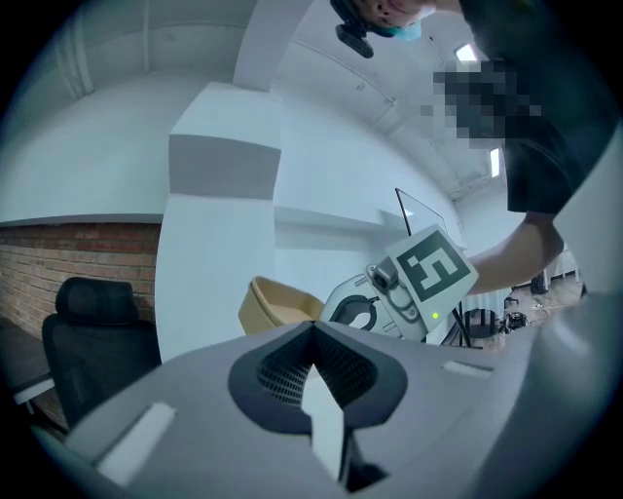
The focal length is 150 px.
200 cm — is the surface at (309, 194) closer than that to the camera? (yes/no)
Yes.

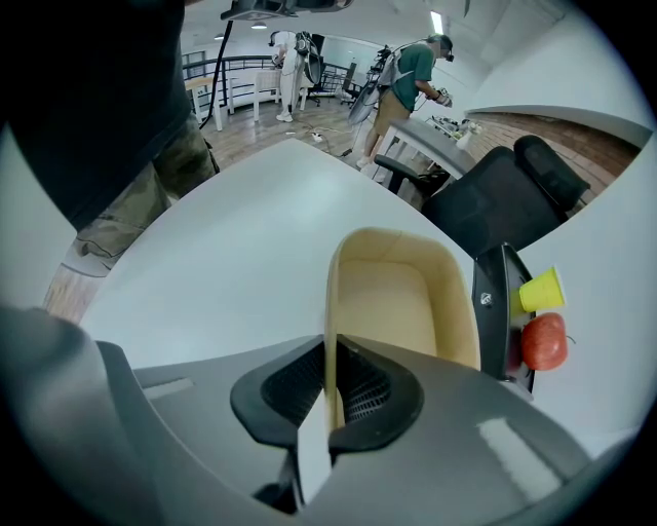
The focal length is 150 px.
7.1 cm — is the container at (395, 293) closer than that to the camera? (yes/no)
No.

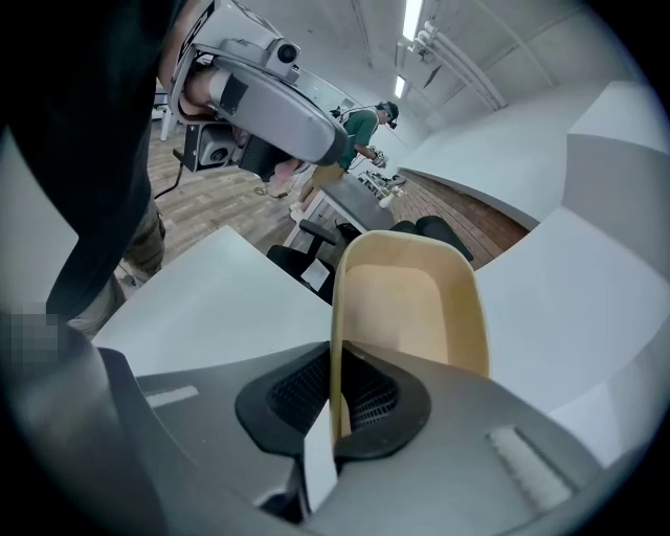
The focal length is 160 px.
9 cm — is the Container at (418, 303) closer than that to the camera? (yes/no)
No.

